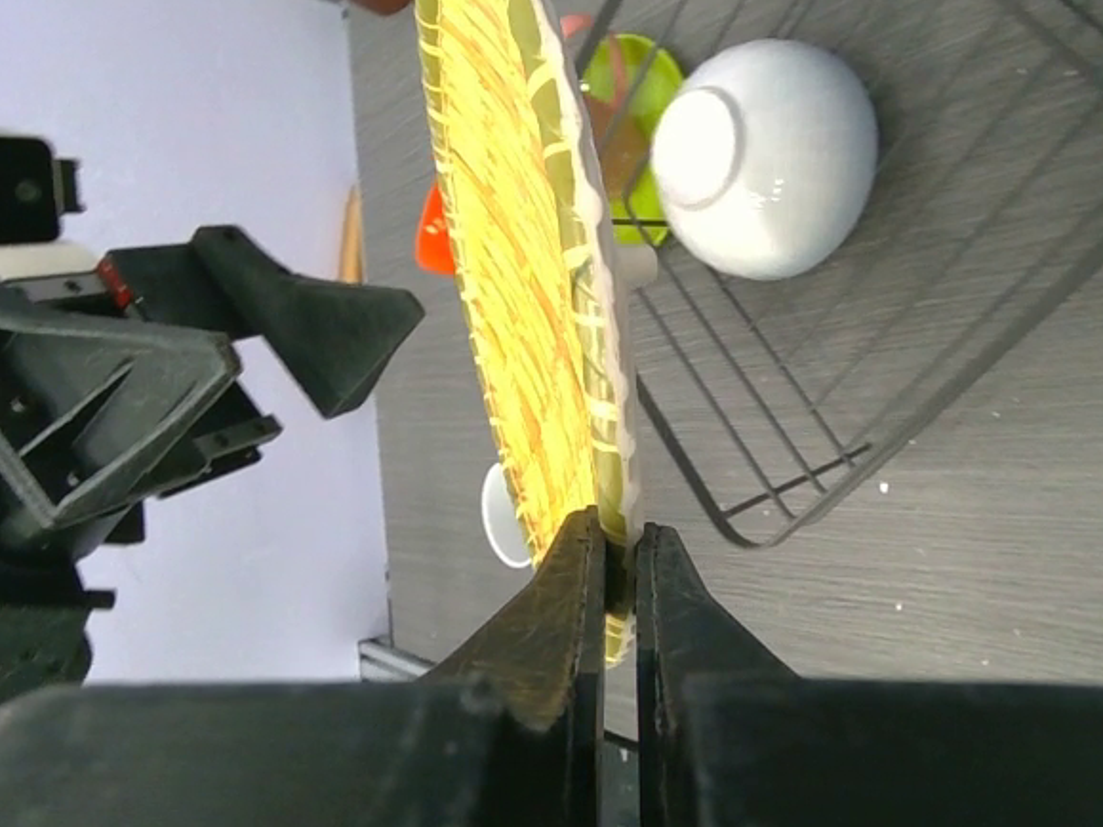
Q: Test: the white bowl seen at (768,124) width greater than 20 centimeters? Answer yes or no.
A: no
